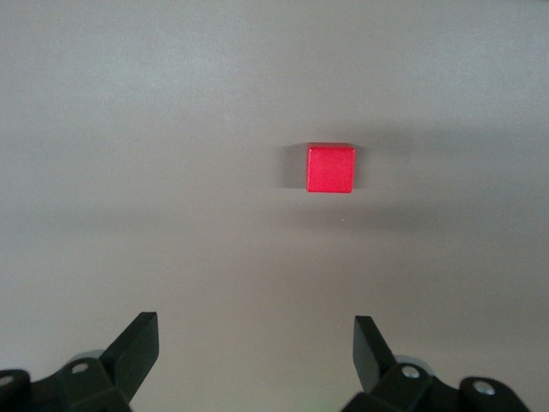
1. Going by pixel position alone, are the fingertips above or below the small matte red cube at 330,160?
below
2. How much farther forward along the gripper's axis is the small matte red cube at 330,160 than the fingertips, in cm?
20.4
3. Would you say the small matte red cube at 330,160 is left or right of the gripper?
right
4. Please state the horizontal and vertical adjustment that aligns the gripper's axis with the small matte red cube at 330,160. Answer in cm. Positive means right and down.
(6.8, -9.7)
